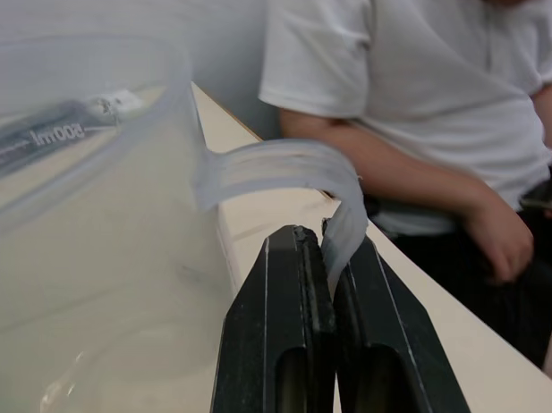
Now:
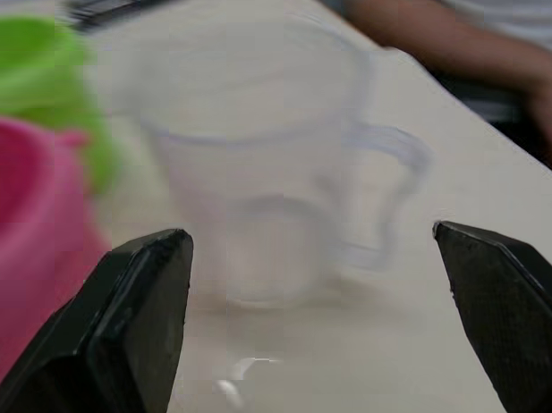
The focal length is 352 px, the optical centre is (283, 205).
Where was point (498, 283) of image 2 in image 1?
on the gripper
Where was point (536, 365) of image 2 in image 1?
on the gripper
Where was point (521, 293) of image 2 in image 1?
on the gripper
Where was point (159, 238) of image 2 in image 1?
on the gripper
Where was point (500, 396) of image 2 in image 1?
on the gripper
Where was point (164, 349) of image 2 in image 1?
on the gripper
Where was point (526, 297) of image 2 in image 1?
on the gripper
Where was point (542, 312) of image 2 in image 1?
on the gripper
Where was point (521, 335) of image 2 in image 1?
on the gripper
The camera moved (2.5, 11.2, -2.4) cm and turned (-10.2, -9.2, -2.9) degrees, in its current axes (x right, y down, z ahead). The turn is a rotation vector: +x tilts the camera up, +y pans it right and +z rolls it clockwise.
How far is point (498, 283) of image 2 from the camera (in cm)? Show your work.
In image 1: it moves with the camera, so can't triangulate
Depth by eye ≈ 7.1 cm
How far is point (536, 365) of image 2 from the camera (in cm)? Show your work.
In image 1: it moves with the camera, so can't triangulate
Depth by eye ≈ 6.2 cm
